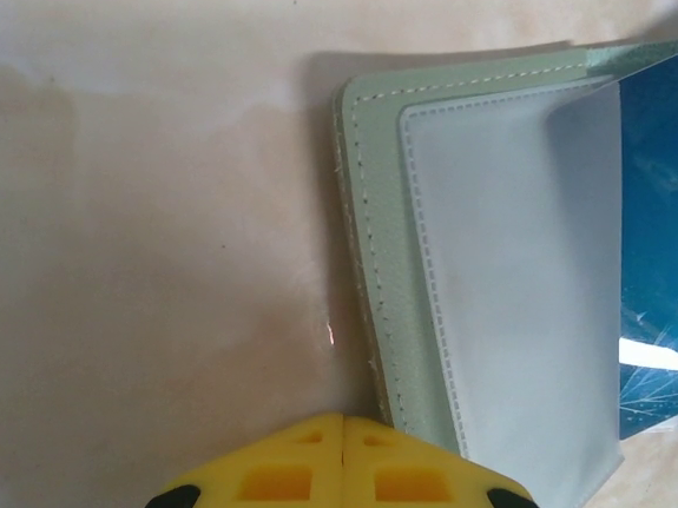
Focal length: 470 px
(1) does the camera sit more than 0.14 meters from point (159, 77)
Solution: no
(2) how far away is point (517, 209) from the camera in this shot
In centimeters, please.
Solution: 8.8 centimeters
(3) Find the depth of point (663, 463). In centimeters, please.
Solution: 15.1 centimeters
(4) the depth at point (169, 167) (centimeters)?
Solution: 6.9 centimeters
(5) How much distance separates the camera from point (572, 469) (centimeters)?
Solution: 10.8 centimeters
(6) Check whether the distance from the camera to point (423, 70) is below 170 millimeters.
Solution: yes
